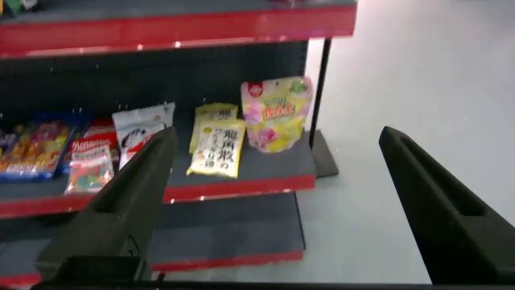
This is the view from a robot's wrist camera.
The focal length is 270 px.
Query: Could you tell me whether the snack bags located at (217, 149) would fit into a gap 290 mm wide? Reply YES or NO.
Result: YES
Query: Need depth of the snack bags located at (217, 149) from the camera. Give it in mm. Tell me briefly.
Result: Roughly 715 mm.
